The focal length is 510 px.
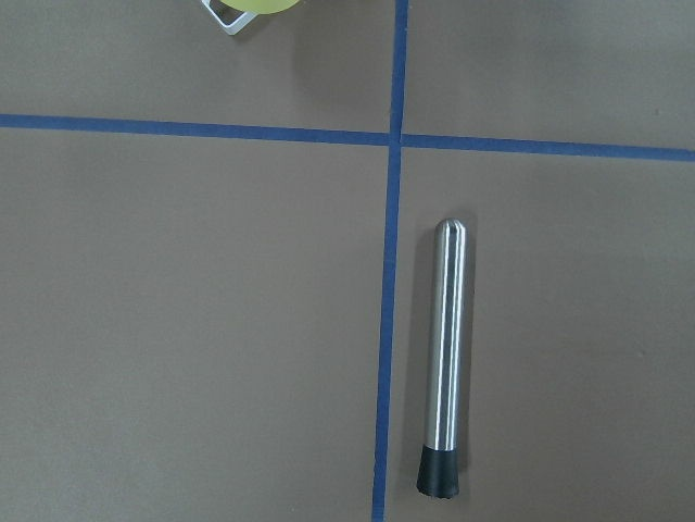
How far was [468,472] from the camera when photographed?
1.320ft

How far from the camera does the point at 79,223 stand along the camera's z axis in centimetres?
38.3

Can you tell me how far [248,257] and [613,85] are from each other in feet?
1.026

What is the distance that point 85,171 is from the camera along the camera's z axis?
381mm

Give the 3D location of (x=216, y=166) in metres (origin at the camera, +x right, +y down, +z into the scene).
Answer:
(-0.100, -0.074, 0.384)

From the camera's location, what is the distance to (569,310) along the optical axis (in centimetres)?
39.8

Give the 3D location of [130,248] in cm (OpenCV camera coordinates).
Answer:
(-16.5, -1.2, 38.5)

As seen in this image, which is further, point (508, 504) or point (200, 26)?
point (508, 504)

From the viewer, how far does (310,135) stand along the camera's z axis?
38.6cm

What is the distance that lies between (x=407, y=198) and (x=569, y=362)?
0.183 meters

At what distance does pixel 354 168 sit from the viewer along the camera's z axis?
38.8cm

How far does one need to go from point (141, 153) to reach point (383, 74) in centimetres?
19.3

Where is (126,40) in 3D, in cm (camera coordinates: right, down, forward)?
(-16.6, -16.7, 37.8)

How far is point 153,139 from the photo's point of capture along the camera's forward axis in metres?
0.382

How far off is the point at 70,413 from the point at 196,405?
0.318 feet

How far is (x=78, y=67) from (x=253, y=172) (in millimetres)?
151

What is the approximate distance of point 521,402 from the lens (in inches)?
15.78

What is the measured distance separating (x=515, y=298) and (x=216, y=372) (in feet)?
0.787

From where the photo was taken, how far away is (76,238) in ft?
1.257
